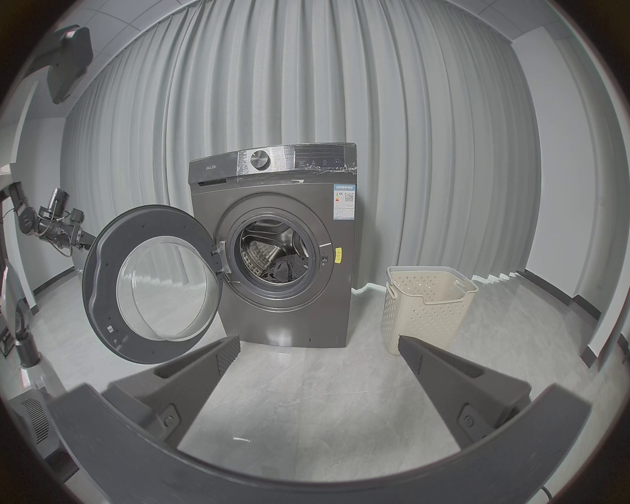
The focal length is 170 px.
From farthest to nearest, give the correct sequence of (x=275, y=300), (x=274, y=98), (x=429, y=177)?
(x=429, y=177) → (x=274, y=98) → (x=275, y=300)

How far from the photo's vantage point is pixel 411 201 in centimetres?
103.6

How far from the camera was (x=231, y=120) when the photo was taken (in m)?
0.863

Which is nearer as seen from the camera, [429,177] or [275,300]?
[275,300]

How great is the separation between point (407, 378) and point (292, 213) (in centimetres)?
79.2

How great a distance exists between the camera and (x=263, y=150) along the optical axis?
471mm

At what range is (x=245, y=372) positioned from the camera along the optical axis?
60.7 cm

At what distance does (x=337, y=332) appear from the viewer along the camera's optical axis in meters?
0.690

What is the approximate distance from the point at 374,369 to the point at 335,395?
0.665 feet

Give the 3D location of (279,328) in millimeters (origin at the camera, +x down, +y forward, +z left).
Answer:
(341, 704, 157)

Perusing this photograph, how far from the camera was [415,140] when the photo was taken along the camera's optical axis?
2.899 feet

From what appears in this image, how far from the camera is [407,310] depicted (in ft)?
1.904

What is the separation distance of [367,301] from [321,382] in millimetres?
652

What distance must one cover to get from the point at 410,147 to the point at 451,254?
2.848 ft

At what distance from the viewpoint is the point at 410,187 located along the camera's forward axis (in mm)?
1007

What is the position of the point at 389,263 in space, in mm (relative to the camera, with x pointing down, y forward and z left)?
(85, 1186, -548)

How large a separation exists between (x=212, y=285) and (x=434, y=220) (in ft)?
4.498

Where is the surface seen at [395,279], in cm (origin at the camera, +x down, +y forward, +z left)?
(13.9, 79.0, -39.6)

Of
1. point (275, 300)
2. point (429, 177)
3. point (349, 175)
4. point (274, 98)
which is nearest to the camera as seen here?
point (349, 175)

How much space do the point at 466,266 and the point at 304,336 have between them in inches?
56.41

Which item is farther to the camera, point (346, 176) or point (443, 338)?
point (443, 338)

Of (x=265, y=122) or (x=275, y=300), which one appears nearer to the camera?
(x=275, y=300)

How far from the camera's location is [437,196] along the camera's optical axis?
1.000 metres
